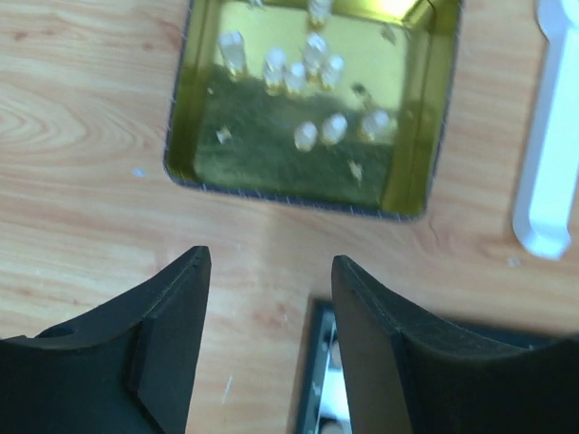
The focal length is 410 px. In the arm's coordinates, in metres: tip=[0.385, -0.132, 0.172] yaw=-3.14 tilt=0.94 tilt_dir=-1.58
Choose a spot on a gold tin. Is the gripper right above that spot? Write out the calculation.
Gold tin: at (390, 29)
Spot straight below the gripper: (265, 248)
Offset right in the picture ≈ 0.090 m
Offset up in the picture ≈ 0.167 m
Picture right, in the arm's axes = (cos(yaw), sin(yaw)) = (cos(-3.14), sin(-3.14)) = (-1.000, -0.002)
Picture up, in the arm's axes = (-sin(yaw), cos(yaw)) = (0.002, -1.000)
Move = offset right × picture right + offset up × picture up = 0.090 × (-1.000, -0.002) + 0.167 × (0.002, -1.000) = (-0.090, -0.167) m
New position = tip + move = (0.385, -0.132) + (-0.090, -0.167) = (0.295, -0.299) m
Distance to move = √((-0.090)² + (-0.167)²) = 0.190 m
Lined up (within 0.02 m)? 0.190 ≥ 0.02, so no
